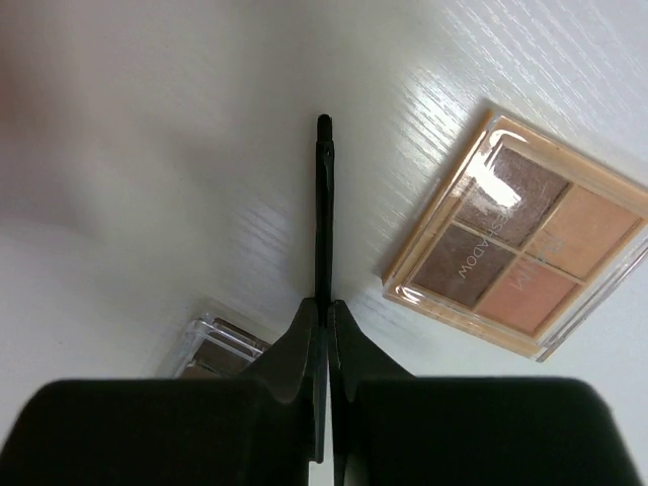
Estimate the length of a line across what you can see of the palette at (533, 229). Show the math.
True size: about 7.1 cm
Opposite edges: (477, 335), (575, 152)
Size in the image = sqrt((575 - 477)^2 + (335 - 152)^2) = 208 px
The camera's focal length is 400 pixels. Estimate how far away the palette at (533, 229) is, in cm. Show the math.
Depth = focal length * true size / size in the image = 400 * 7.1 / 208 = 13.7 cm
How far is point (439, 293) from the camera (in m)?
0.140
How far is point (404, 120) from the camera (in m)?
0.115
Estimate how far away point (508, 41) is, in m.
0.104
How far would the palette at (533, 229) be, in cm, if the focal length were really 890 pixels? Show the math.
Depth = focal length * true size / size in the image = 890 * 7.1 / 208 = 30.4 cm
